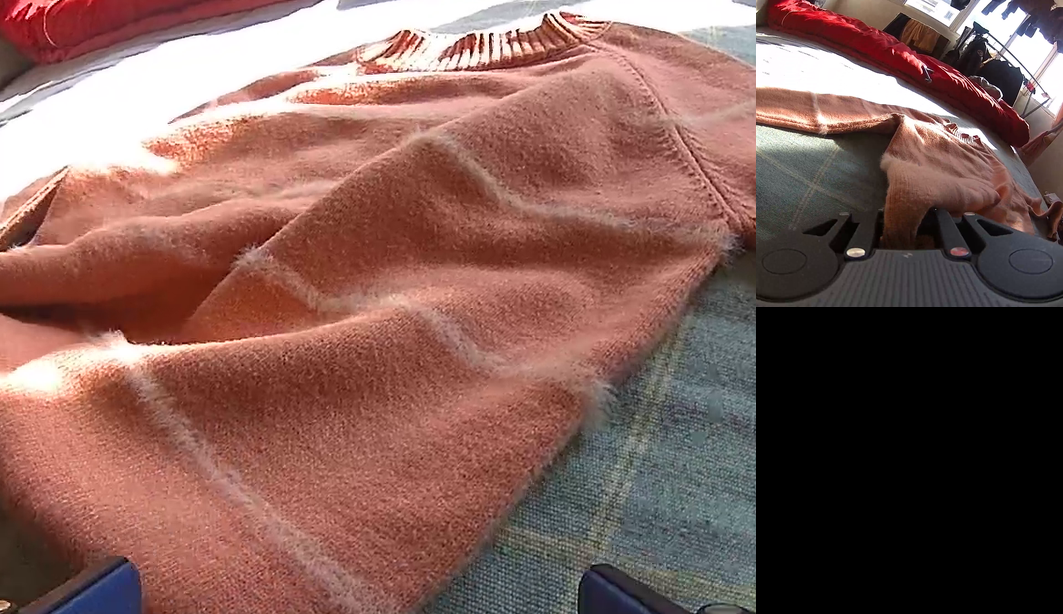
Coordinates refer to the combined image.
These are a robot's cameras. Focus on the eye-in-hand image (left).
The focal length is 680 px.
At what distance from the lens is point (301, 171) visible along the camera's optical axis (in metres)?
0.400

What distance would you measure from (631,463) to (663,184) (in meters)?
0.138

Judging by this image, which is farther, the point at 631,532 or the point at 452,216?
the point at 452,216

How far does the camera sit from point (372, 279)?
28.3cm

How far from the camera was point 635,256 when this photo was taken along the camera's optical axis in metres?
0.258

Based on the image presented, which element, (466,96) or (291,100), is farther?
(291,100)

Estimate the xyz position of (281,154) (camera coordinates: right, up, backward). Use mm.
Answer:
(-61, 99, -428)

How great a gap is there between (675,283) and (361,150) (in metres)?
0.214

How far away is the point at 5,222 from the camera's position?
0.528 m

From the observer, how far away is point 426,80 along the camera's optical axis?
1.471 ft

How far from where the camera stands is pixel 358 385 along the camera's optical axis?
0.781 feet

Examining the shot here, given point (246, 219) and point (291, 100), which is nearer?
point (246, 219)

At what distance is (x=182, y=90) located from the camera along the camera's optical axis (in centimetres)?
67.1

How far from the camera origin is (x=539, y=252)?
0.906ft

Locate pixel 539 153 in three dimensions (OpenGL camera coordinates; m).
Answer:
(0.076, 0.074, -0.310)

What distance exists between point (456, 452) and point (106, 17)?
1.121 meters

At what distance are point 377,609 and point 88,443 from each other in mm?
115
